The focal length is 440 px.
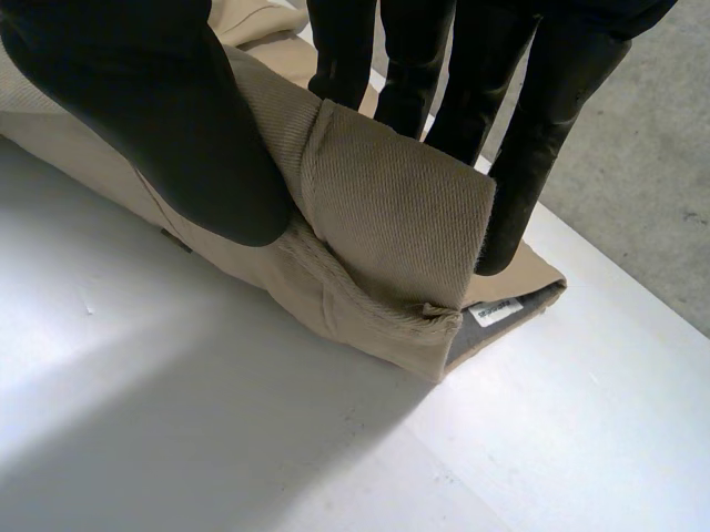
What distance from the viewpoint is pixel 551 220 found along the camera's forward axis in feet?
2.01

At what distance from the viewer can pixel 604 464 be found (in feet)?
0.87

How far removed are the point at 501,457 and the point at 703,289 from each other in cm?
54.4

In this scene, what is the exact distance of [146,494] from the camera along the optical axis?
0.469 feet

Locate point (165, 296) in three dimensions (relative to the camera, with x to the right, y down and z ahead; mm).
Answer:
(-84, 16, 198)

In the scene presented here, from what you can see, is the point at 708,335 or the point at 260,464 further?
the point at 708,335

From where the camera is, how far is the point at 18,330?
0.16 m

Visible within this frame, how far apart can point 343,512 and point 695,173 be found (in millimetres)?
628

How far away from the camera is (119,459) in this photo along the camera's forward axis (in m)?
0.15

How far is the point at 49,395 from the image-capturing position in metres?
0.15

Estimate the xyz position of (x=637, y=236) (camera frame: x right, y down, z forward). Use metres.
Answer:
(0.403, -0.036, 0.610)

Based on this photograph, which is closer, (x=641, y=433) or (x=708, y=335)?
(x=641, y=433)

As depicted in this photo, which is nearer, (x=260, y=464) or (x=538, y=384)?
(x=260, y=464)

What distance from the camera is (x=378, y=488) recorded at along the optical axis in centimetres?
18.4

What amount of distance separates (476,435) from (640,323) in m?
0.36

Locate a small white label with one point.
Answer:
(493, 313)

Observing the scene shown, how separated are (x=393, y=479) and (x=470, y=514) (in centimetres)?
4.2

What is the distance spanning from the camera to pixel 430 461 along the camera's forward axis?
20.5cm
